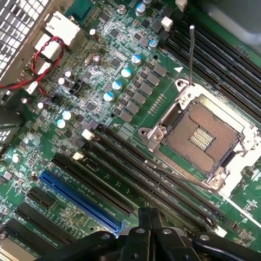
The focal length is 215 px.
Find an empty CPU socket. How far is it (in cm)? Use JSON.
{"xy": [202, 136], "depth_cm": 20.2}
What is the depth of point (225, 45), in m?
0.19
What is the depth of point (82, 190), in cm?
20.8
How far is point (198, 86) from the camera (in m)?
0.20
